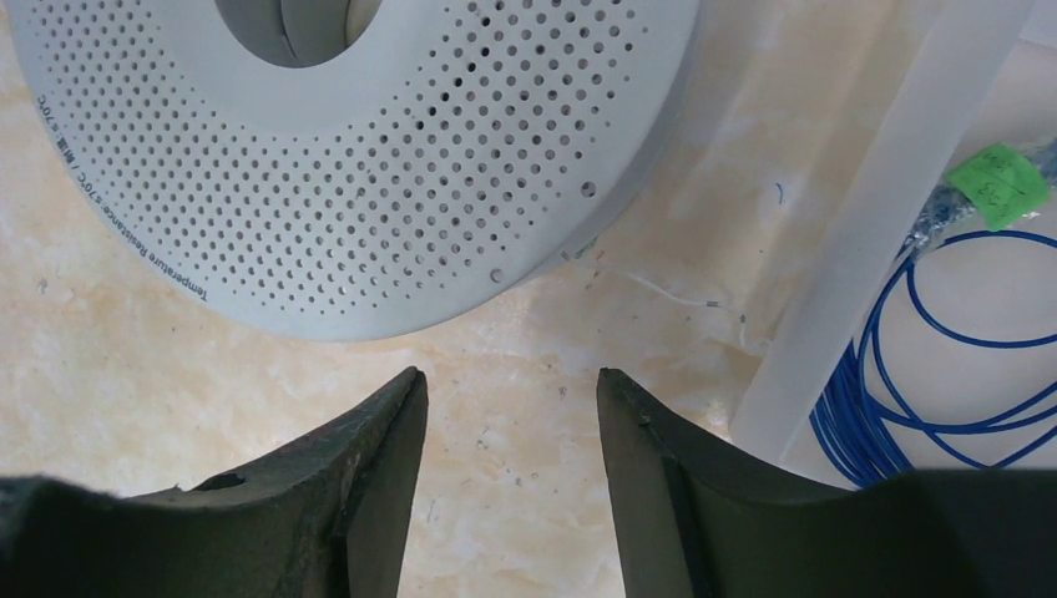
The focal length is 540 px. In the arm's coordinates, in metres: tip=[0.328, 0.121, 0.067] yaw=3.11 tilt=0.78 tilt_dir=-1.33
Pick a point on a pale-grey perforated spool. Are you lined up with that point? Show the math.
Pale-grey perforated spool: at (343, 192)
Spot straight below the gripper: (554, 341)
Error right in the picture ≈ -0.042 m
Error up in the picture ≈ 0.050 m
Picture right, in the arm's axes = (cos(yaw), sin(yaw)) = (cos(3.11), sin(3.11)) = (-1.000, 0.032)
Picture up, in the arm's axes = (-sin(yaw), cos(yaw)) = (-0.032, -1.000)
Move = error right * picture right + error up * picture up = -0.042 * (-1.000, 0.032) + 0.050 * (-0.032, -1.000) = (0.040, -0.051) m
Goal = tip + move = (0.328, 0.121) + (0.040, -0.051) = (0.368, 0.070) m
Distance to move = sqrt(0.040^2 + (-0.051)^2) = 0.065 m
Lined up (within 0.02 m)? 0.065 >= 0.02, so no
